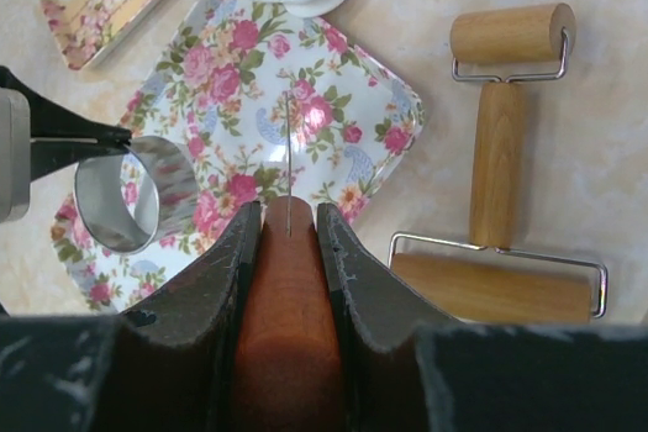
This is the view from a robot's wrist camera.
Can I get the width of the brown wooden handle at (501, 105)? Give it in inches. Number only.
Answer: 0.9
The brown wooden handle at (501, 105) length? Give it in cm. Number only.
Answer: 8.9
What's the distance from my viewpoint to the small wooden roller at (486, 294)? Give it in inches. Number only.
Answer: 11.2
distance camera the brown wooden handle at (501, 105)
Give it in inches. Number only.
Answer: 11.4
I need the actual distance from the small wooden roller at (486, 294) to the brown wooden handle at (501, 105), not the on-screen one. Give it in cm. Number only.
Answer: 10.2
